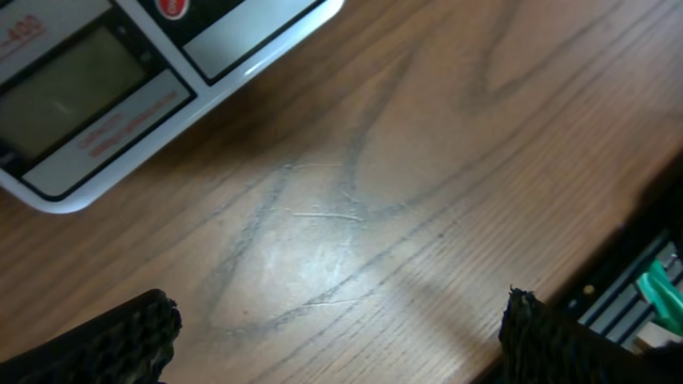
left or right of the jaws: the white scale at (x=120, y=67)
left
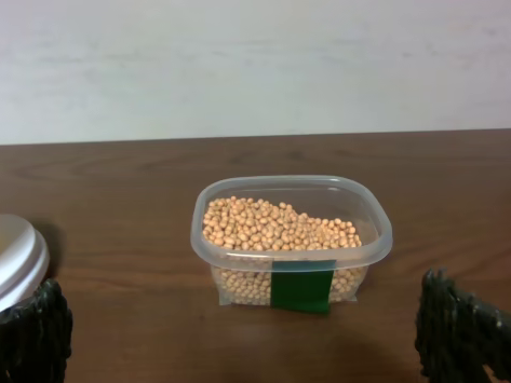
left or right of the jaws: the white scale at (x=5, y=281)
left
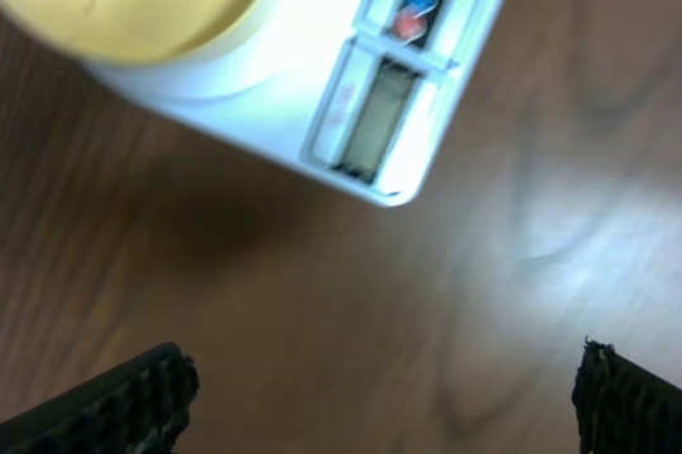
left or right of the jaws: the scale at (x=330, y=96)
left
